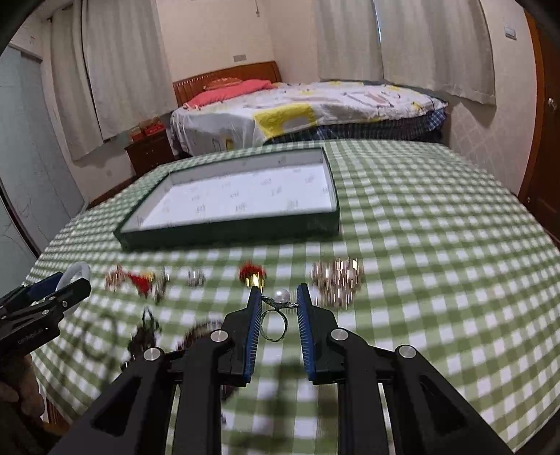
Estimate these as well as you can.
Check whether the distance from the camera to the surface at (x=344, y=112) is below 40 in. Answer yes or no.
Yes
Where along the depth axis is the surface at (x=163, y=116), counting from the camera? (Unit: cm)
203.4 cm
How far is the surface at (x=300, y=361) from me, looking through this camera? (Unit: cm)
14.4 cm
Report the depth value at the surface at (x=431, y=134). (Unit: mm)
1172 mm
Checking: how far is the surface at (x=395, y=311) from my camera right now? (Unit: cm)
16.1 cm
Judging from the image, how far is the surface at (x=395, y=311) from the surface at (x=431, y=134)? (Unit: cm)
154.9 cm
